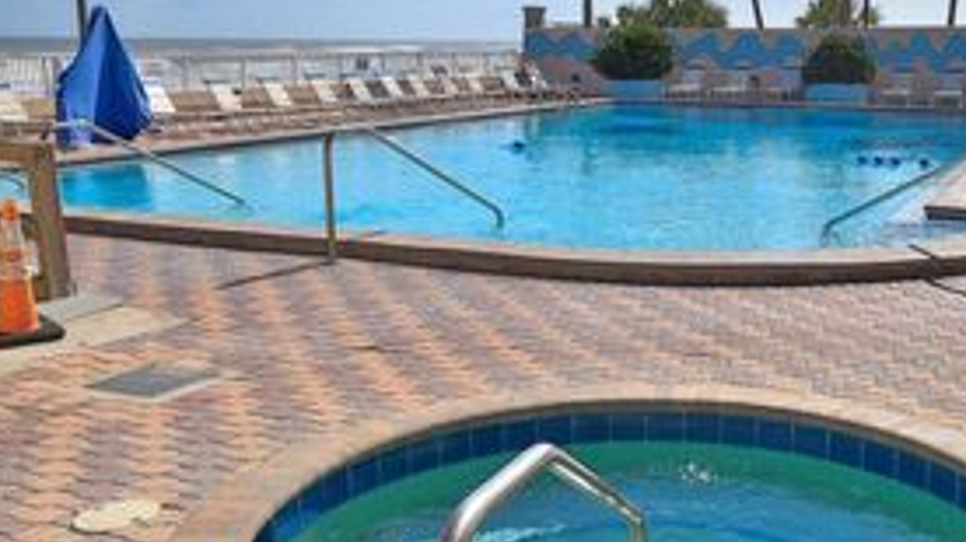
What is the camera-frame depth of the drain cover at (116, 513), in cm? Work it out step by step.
Edge pixels: (72, 527), (161, 503)
Real size parallel to the image plane ≈ 30.9 cm
Size in the image = √((161 - 72)² + (527 - 503)²) = 92 px
Focal length ≈ 1160 px
Depth = focal length · real size / size in the image = 1160 · 30.9 / 92 = 389.6 cm
